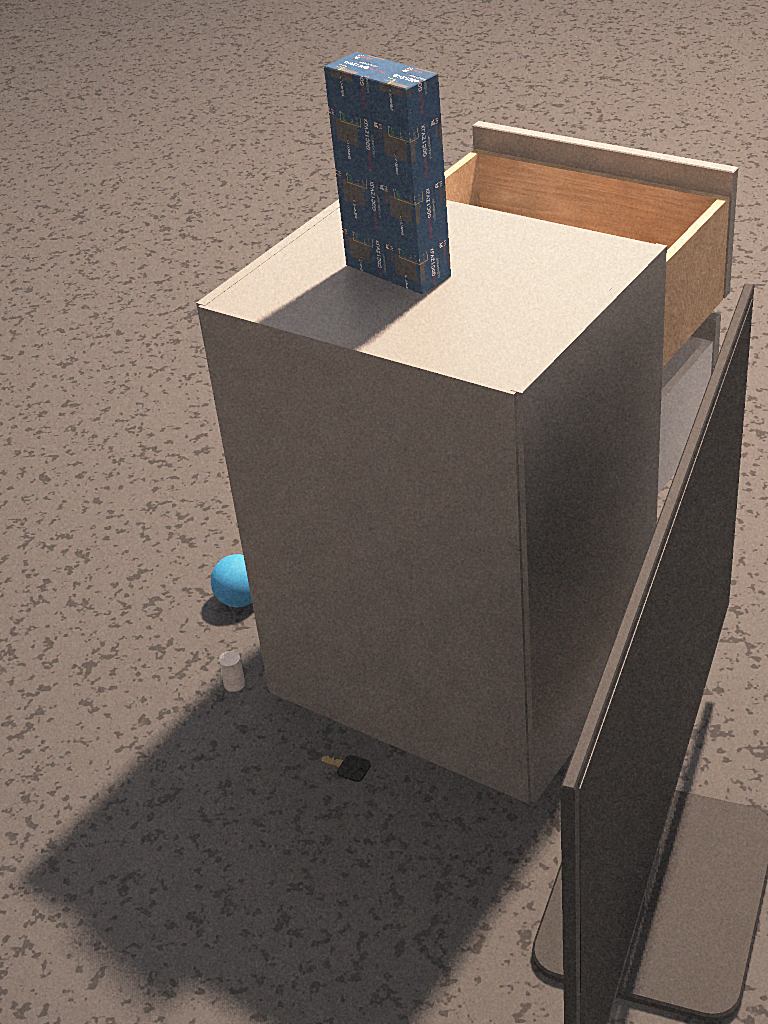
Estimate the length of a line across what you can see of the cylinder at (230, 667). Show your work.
Actual size ≈ 4.1 cm
Opposite edges: (227, 651), (235, 690)
Apparent size = √((235 - 227)² + (690 - 651)²) = 40 px
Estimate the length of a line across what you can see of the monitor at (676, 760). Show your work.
Actual size ≈ 53.8 cm
Opposite edges: (634, 1001), (749, 342)
Apparent size = √((749 - 634)² + (1001 - 342)²) = 669 px
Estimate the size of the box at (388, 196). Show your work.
Actual size ≈ 17.8 cm
Opposite edges: (380, 58), (394, 283)
Apparent size = √((394 - 380)² + (283 - 58)²) = 225 px
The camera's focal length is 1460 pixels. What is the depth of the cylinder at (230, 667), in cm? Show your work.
Depth = focal length × actual size / apparent size = 1460 × 4.1 / 40 = 149.6 cm
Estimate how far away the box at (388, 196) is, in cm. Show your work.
Depth = focal length × actual size / apparent size = 1460 × 17.8 / 225 = 115.5 cm
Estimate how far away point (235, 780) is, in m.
1.384
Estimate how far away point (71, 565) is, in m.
1.663
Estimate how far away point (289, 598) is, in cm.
136.1
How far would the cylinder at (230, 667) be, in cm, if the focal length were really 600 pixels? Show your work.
Depth = focal length × actual size / apparent size = 600 × 4.1 / 40 = 61.5 cm
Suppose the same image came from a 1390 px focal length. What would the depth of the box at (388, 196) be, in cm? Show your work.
Depth = focal length × actual size / apparent size = 1390 × 17.8 / 225 = 110.0 cm
